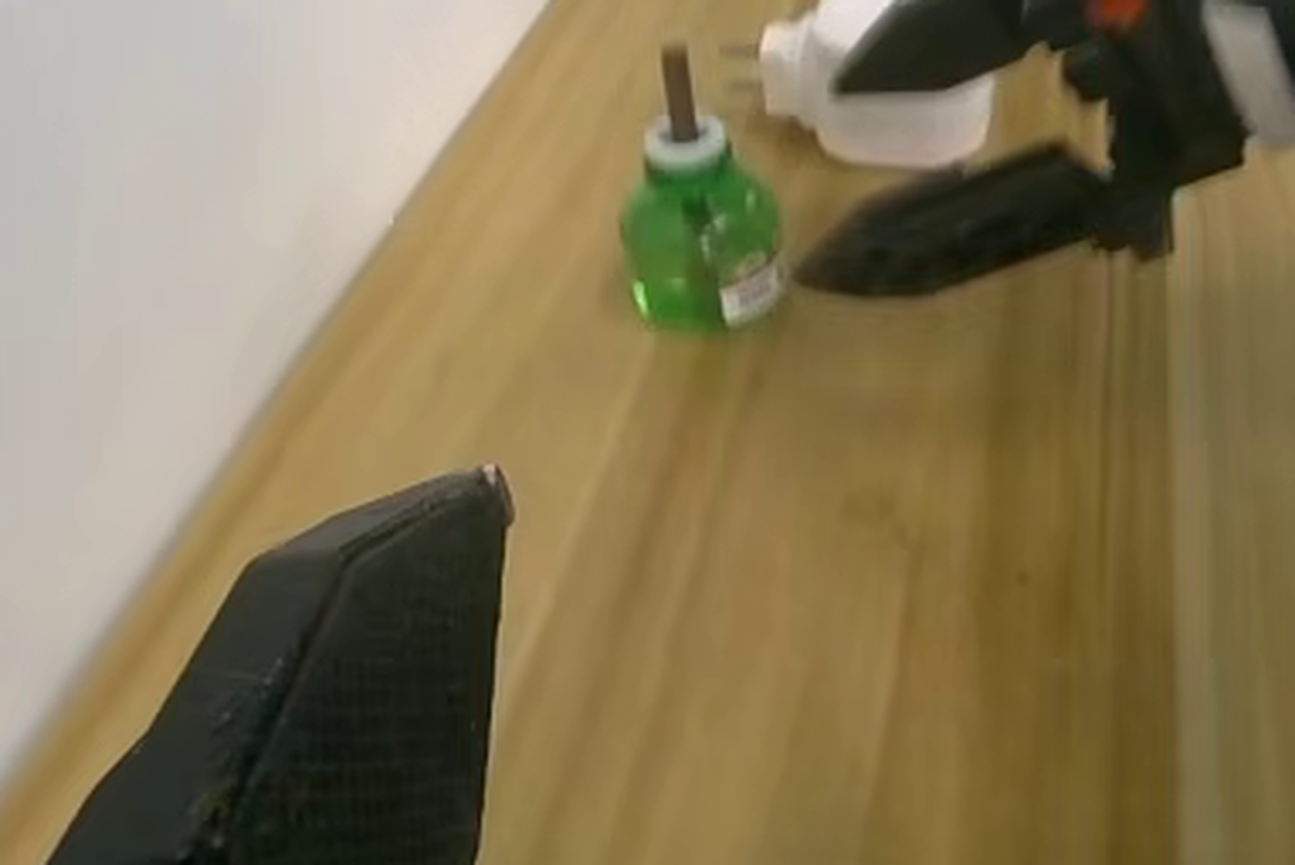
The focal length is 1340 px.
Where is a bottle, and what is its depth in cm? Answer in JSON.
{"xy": [703, 218], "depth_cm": 36.0}
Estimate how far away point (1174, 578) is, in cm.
30.3
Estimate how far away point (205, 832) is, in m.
0.063
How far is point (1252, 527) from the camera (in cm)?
31.4
